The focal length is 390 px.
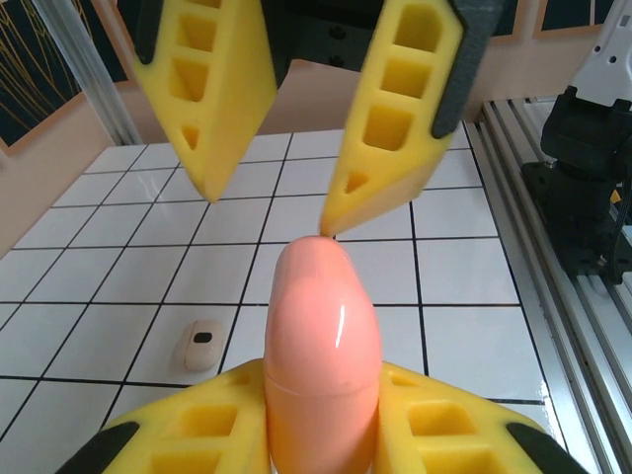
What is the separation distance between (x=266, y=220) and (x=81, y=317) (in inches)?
10.24

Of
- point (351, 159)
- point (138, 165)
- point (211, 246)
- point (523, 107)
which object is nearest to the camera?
point (351, 159)

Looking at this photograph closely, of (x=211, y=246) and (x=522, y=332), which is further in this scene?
(x=211, y=246)

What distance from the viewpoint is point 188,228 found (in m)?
0.566

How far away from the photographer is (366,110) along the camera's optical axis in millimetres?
95

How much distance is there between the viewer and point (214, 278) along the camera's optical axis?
48.4 centimetres

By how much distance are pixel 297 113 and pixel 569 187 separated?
49.4cm

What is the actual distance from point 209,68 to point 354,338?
76 millimetres

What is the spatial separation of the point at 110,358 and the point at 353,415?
17.06 inches

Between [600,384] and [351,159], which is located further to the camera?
[600,384]

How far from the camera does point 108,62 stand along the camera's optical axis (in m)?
0.742

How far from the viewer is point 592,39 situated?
0.618m

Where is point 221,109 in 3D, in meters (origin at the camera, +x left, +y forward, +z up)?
(0.024, 0.102, 0.034)

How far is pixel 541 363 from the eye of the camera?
0.346 metres

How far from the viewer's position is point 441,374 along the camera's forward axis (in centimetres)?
35.3

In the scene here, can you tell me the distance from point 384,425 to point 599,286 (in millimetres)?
434

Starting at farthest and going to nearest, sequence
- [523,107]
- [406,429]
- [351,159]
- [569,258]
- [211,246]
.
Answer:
[523,107], [211,246], [569,258], [351,159], [406,429]

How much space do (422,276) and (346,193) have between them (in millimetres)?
361

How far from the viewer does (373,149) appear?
0.096 metres

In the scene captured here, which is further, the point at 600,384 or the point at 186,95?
the point at 600,384

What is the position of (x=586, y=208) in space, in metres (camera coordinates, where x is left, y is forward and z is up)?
(-0.306, 0.435, 0.034)

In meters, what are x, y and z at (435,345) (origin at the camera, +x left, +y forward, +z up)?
(-0.117, 0.375, -0.102)

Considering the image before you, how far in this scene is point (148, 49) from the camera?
0.328 feet
